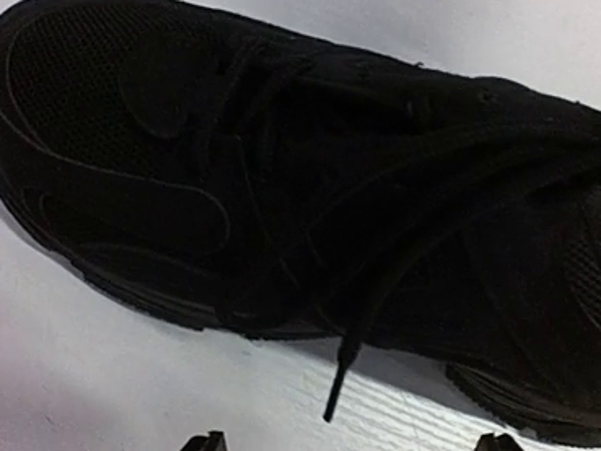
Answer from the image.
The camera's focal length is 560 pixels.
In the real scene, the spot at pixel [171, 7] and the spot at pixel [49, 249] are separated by 9 cm, point to point.
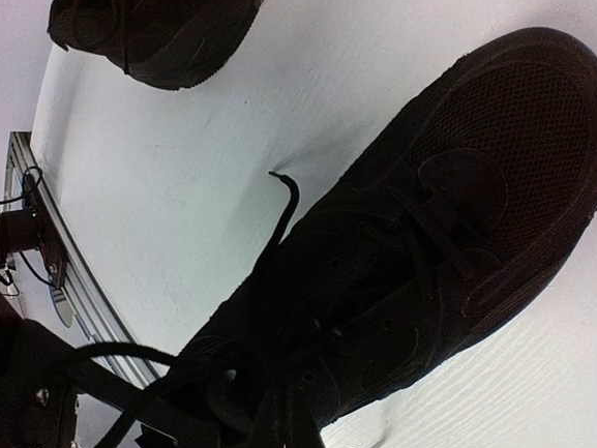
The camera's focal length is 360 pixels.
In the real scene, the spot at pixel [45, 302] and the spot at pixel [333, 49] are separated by 62 cm, point to point.
